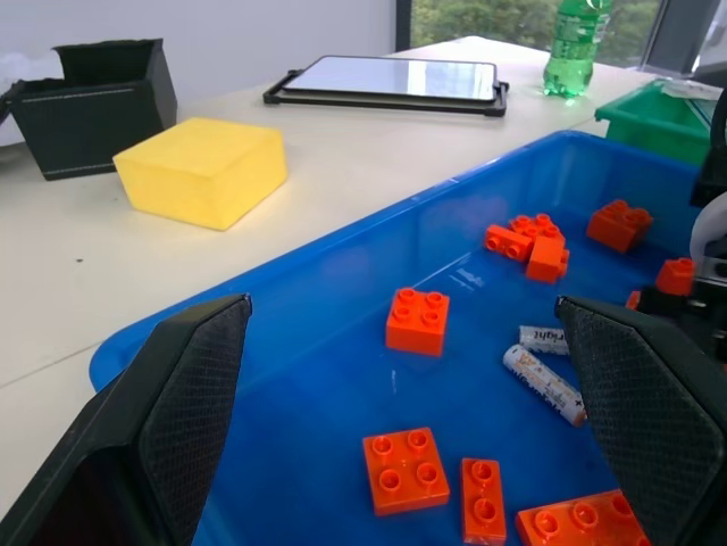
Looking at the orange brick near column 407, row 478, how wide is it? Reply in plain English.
The orange brick near column 407, row 478 is roughly 30 millimetres across.
